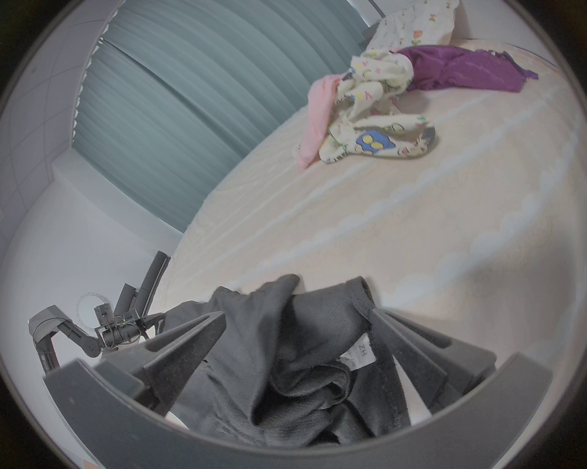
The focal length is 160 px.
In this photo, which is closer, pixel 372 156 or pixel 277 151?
pixel 372 156

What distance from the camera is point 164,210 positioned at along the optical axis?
6.148 feet

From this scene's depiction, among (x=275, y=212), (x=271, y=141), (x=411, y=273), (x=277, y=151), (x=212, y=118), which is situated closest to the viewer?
(x=411, y=273)

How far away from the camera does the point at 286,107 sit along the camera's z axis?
1.131 m

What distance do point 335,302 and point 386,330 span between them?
0.038 meters

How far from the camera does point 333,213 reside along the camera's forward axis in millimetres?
167

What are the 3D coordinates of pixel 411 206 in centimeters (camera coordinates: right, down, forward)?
(9.8, -2.3, 11.1)

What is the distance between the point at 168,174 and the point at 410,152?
86.63 inches

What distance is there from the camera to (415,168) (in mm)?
125

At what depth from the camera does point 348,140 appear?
0.187 metres

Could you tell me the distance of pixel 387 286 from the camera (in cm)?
9.5

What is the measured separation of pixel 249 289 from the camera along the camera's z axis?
0.626 feet

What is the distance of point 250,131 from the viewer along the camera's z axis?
4.185 ft

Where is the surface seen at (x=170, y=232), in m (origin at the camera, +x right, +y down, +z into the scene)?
(-1.897, -0.034, 2.067)

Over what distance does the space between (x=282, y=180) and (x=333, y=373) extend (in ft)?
1.026

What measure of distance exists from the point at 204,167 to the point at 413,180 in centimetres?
188.5

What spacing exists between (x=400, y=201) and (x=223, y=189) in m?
0.944

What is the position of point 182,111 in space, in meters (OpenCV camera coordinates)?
(-1.024, -1.141, 1.043)

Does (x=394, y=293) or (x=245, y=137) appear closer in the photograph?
(x=394, y=293)

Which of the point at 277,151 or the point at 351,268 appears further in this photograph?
the point at 277,151

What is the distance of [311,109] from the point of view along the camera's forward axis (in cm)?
20.2

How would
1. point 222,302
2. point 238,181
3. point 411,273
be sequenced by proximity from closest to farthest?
point 411,273 → point 222,302 → point 238,181

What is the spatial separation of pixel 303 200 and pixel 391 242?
0.446 ft
